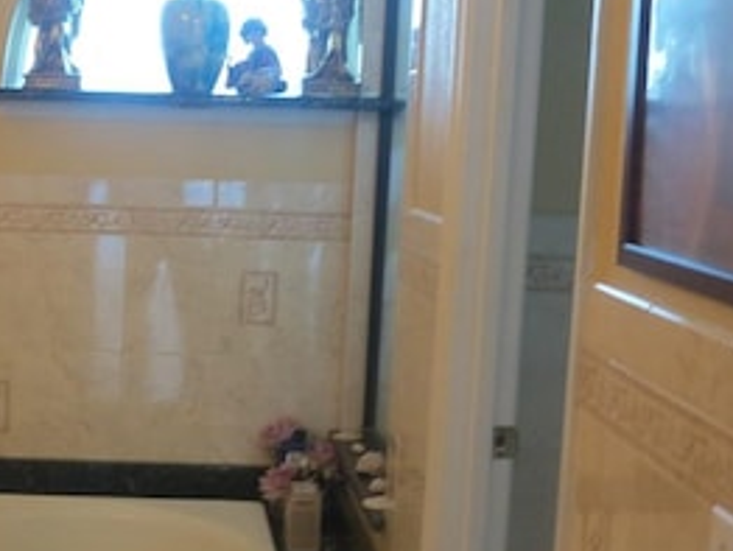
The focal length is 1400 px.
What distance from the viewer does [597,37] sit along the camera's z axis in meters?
1.64

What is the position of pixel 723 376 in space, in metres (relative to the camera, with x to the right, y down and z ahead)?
(0.31, 0.09, 1.29)

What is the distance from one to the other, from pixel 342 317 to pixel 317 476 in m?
0.42

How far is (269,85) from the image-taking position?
3.41m

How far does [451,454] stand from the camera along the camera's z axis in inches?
95.7

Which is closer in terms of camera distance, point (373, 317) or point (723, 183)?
point (723, 183)

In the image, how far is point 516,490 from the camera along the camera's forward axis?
9.24ft

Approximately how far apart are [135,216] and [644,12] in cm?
217

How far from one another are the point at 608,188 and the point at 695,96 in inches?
10.1

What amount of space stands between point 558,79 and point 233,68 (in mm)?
928

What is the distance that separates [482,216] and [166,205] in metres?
1.31

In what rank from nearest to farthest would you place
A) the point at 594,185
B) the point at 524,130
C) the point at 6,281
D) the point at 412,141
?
the point at 594,185
the point at 524,130
the point at 412,141
the point at 6,281

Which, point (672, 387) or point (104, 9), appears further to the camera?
point (104, 9)

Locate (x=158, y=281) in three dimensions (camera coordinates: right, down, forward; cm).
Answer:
(-52, 1, 350)

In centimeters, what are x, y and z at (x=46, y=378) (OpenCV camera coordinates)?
(-81, 26, 349)

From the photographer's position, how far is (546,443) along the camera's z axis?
2796mm

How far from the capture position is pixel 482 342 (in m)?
2.40

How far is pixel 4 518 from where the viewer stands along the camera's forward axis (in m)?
3.35

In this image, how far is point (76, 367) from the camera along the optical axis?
350 cm

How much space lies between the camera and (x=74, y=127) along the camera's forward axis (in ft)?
11.3

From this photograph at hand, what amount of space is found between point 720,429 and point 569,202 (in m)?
1.58

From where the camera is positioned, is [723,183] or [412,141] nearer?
[723,183]

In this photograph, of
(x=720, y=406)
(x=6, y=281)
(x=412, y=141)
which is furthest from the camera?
(x=6, y=281)
